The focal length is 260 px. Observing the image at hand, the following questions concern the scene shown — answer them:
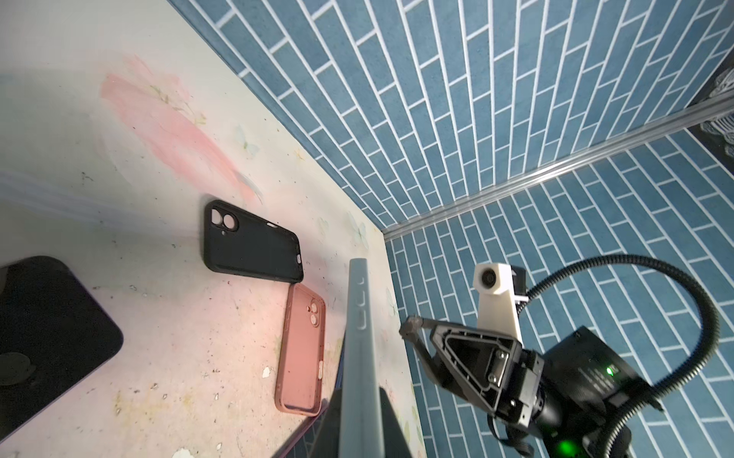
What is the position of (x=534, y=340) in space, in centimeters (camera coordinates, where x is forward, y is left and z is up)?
(66.8, -46.2, -21.9)

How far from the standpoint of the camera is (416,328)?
23.4 cm

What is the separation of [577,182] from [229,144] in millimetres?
886

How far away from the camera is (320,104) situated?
1.626 ft

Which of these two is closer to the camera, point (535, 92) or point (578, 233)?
point (535, 92)

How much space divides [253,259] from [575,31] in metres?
0.64

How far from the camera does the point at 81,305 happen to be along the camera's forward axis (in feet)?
0.53

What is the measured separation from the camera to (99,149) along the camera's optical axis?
20.2 cm

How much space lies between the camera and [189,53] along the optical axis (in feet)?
1.05

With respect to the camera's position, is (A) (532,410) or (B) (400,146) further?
(B) (400,146)

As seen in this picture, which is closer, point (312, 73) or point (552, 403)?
point (552, 403)

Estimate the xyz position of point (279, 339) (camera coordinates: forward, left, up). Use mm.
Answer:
(316, 95, -103)

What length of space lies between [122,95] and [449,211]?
0.83 m

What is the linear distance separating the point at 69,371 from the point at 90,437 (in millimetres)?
40

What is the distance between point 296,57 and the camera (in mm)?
419

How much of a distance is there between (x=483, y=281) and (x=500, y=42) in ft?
1.40

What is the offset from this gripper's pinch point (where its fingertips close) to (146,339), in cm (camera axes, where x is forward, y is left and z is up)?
(9.9, 15.8, -1.1)

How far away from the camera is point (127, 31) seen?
25.6cm

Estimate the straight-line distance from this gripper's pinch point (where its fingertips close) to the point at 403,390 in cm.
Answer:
61.6

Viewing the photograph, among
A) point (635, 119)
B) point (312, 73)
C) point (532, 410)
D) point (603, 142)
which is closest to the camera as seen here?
point (532, 410)

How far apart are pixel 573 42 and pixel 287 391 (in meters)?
0.71

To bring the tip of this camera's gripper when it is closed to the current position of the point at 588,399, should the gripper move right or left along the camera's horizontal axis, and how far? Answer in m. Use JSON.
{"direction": "right", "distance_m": 0.207}

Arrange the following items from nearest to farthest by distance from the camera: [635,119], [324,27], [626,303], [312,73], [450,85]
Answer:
[324,27] < [312,73] < [450,85] < [626,303] < [635,119]

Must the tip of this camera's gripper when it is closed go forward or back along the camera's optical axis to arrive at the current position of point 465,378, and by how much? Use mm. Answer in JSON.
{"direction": "forward", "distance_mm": 116}

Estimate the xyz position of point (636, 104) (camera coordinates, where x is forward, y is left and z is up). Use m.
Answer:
(0.611, -0.662, 0.324)

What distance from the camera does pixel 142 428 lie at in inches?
6.95

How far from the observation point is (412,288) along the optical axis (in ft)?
2.84
